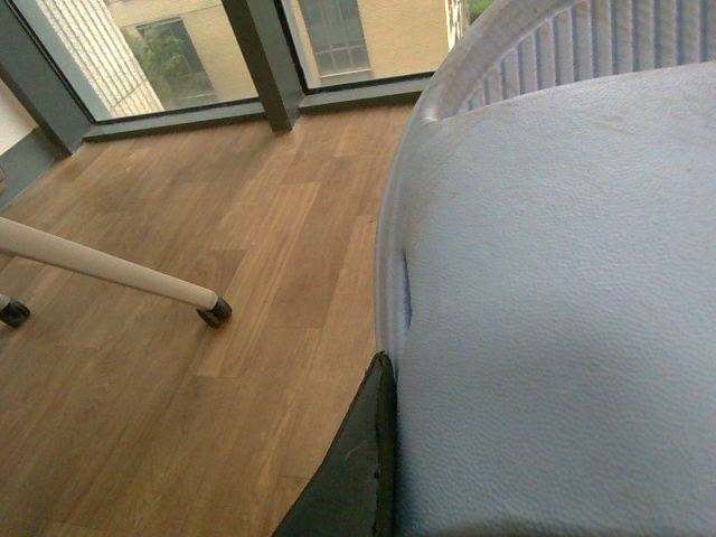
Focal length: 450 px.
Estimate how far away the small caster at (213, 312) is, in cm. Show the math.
True size ≈ 4.9 cm
Endpoints: (205, 321), (224, 301)
Apparent size = √((224 - 205)² + (321 - 301)²) = 28 px
Depth = focal length × true size / apparent size = 450 × 4.9 / 28 = 78.8 cm
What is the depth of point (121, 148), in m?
1.50
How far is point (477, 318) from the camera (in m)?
0.07
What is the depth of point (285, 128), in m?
1.30
